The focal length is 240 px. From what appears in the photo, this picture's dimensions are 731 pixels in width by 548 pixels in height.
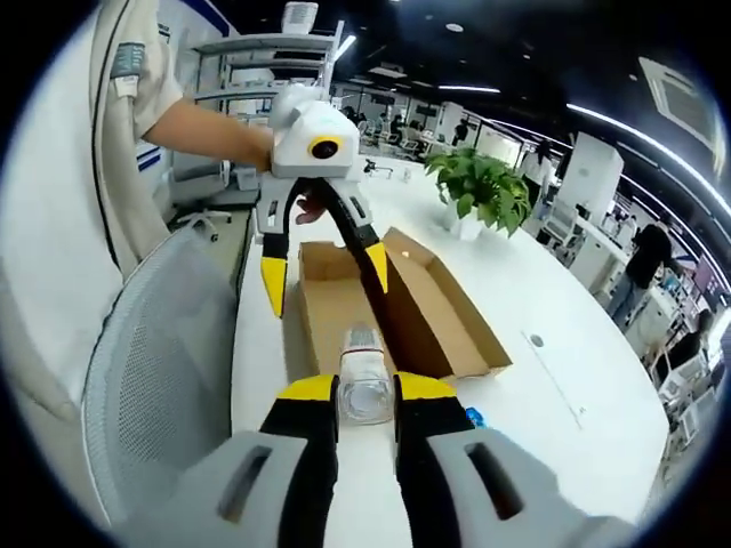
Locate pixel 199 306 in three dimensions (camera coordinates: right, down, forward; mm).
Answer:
(-242, 53, 285)

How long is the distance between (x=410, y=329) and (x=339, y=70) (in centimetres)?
721.2

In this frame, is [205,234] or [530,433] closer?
[530,433]

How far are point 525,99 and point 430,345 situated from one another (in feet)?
19.32

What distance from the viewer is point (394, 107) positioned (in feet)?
18.09

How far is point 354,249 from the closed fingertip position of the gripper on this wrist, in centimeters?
13.1

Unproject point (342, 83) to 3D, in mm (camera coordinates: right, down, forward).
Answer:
(-685, -5239, 5252)

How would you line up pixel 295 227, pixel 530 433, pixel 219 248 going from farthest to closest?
pixel 219 248
pixel 295 227
pixel 530 433

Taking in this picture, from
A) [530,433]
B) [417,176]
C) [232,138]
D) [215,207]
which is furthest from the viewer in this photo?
[215,207]

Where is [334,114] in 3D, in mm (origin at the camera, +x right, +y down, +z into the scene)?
(-27, -132, 172)

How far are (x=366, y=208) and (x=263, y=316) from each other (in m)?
0.27

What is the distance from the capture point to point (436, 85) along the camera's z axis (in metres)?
4.79

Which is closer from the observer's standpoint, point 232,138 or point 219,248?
point 232,138

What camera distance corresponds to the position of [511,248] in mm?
803

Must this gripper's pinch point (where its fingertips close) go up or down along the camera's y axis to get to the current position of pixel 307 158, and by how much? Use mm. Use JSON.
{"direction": "up", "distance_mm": 150}

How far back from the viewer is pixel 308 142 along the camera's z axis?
169 mm

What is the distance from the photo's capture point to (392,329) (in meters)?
0.39

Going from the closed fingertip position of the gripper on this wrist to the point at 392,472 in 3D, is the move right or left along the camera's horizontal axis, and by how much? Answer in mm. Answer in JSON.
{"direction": "right", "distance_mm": 20}

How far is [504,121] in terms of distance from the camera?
15.023ft

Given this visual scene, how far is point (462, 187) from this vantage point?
0.64 metres

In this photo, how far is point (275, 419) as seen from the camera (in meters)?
0.07

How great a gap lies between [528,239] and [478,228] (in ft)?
1.40

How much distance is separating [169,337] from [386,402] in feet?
0.87

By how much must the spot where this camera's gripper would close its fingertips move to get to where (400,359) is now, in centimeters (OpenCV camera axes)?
(4.1, 8.4, 22.7)

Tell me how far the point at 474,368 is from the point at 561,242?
3.12 metres

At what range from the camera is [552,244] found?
2.62 m

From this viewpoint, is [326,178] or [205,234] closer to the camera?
[326,178]
